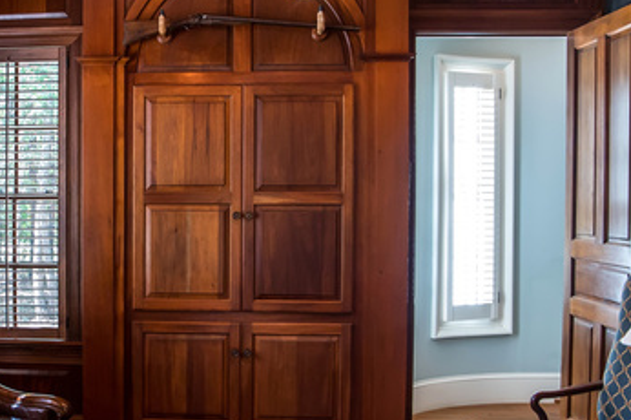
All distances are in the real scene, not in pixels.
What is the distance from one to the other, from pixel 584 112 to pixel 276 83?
1.54 meters

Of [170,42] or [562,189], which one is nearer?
[170,42]

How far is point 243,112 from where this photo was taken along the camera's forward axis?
14.8ft

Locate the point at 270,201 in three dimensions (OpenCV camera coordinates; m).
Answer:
(-0.22, -0.04, 4.52)

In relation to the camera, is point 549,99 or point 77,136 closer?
point 77,136

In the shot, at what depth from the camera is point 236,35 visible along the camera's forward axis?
4.53 metres

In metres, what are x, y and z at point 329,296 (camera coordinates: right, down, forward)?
(0.06, 0.43, 4.54)

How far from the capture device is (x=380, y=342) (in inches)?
178

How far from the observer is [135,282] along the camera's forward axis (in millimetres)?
4499

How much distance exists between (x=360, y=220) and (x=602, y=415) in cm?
151

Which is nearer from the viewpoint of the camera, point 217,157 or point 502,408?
point 217,157

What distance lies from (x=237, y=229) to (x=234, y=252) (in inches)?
4.7

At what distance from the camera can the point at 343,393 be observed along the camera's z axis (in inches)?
179

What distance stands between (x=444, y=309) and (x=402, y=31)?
2.51m

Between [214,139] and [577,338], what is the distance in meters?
2.13

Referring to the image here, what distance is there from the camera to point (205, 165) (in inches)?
177

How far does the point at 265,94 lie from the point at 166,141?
54 cm

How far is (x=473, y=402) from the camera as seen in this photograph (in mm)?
6511

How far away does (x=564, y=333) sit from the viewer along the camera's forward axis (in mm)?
5000

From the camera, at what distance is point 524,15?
16.3 ft

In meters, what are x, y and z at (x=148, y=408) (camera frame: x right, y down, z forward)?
(-0.84, 1.00, 4.51)
